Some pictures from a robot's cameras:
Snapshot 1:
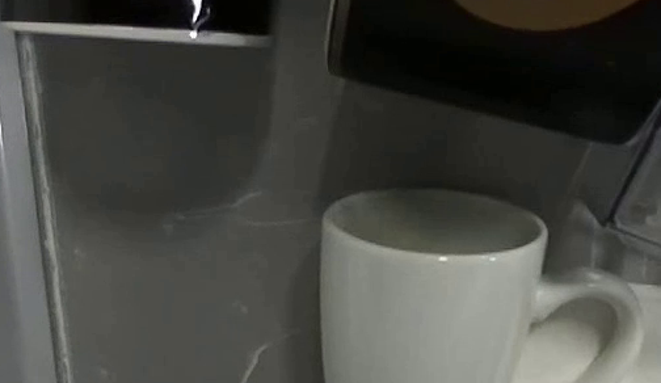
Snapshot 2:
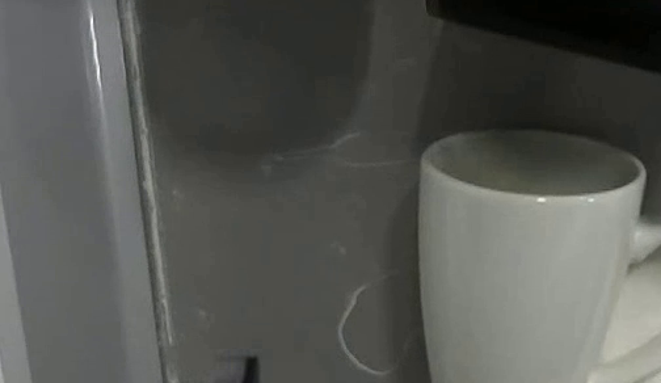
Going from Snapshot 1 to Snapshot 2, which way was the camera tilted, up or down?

Down.

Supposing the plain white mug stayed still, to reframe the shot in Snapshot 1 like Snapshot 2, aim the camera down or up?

Down.

